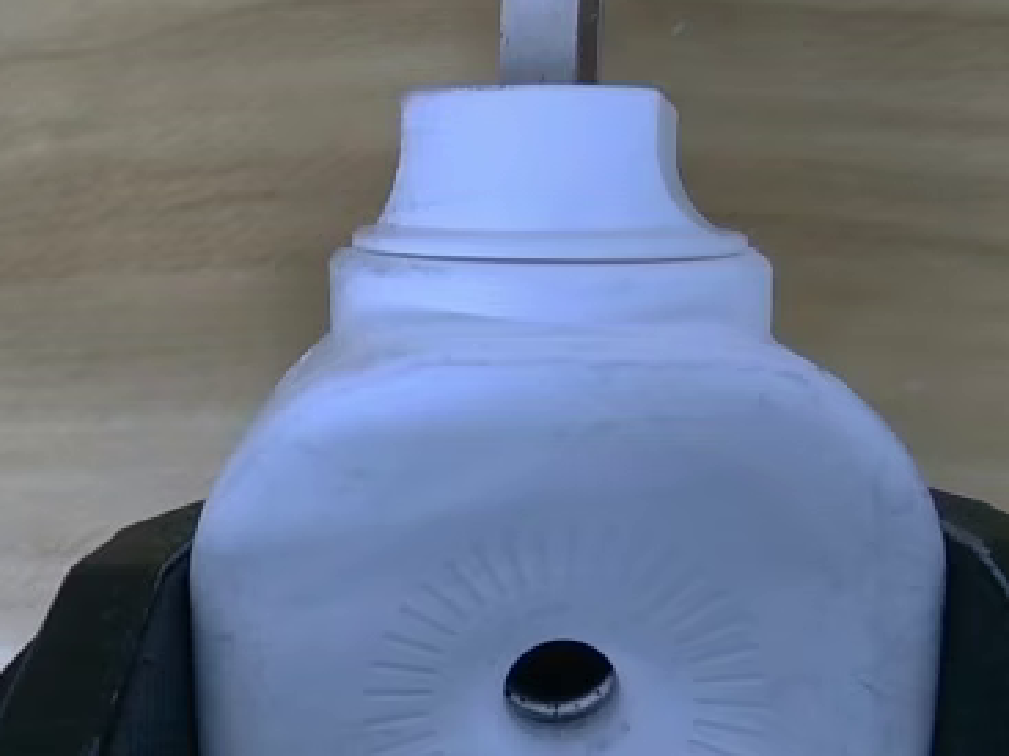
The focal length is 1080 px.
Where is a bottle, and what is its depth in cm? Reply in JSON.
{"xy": [570, 575], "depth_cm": 7.7}
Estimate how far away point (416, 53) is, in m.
0.122
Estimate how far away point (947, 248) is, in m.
0.125
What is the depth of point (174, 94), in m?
0.124
